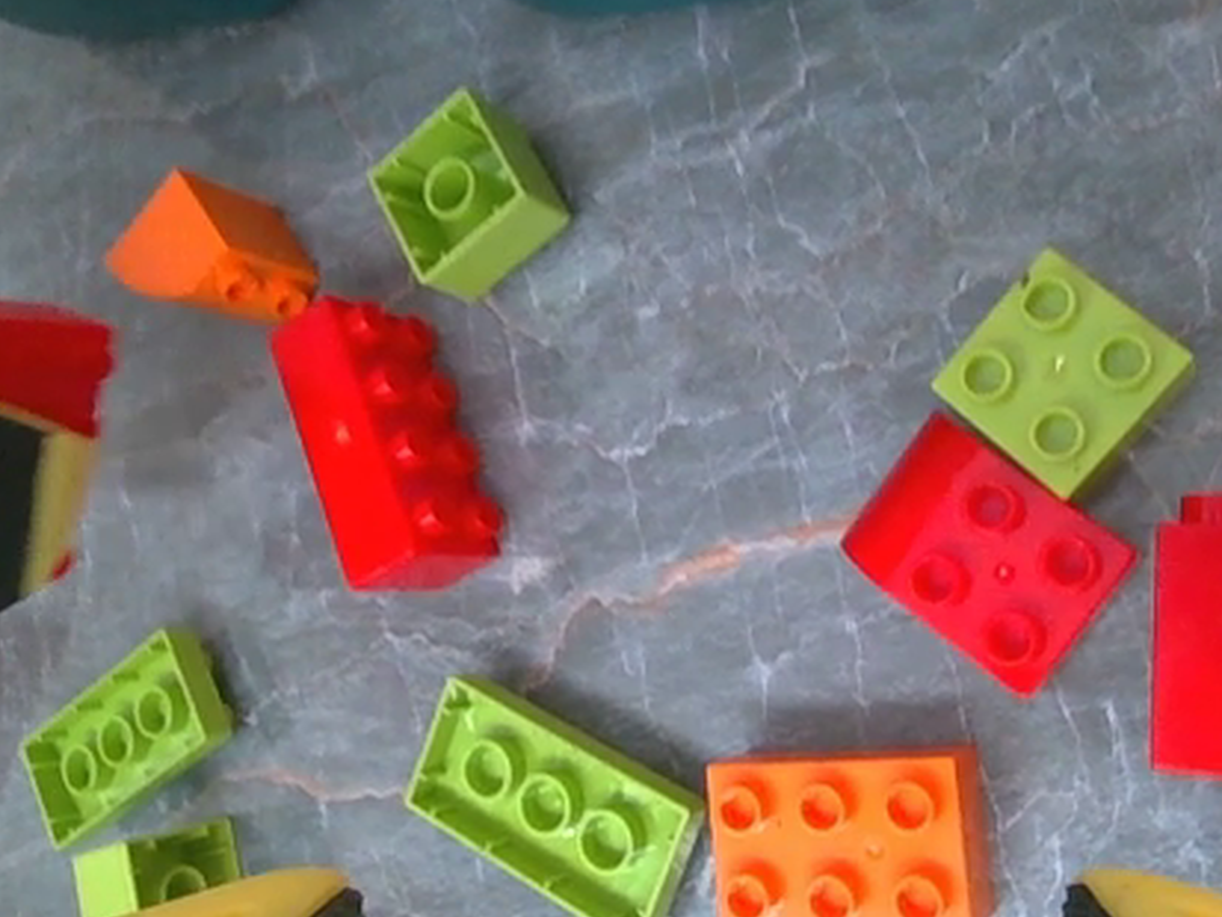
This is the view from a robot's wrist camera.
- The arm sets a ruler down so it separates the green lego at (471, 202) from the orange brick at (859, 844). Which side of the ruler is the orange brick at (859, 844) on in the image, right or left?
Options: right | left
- right
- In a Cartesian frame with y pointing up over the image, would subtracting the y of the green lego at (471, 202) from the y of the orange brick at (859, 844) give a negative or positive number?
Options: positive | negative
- negative
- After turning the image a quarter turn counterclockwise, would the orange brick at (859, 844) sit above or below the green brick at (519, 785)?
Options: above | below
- above
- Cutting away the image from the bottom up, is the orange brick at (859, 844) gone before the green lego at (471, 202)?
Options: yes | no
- yes
